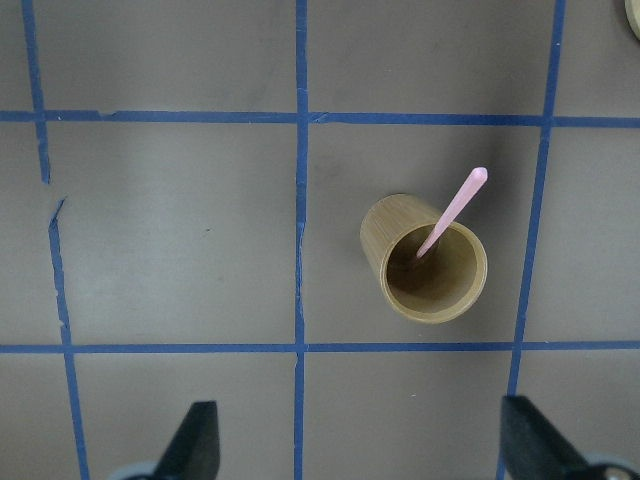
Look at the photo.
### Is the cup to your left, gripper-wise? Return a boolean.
false

